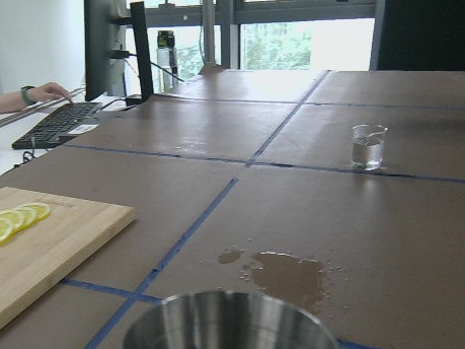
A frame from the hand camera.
Prompt: Tell me how wide the cup at (x=368, y=138) is. (in meters) Roughly is fine.
Response: 0.04

Prompt: How long does the cup at (x=368, y=138) measure from end to end? (in meters) Roughly is fine.
Response: 0.07

Prompt: Please tell me the depth of the cup at (x=368, y=138) as seen from the camera. (in meters) Roughly is fine.
Response: 0.72

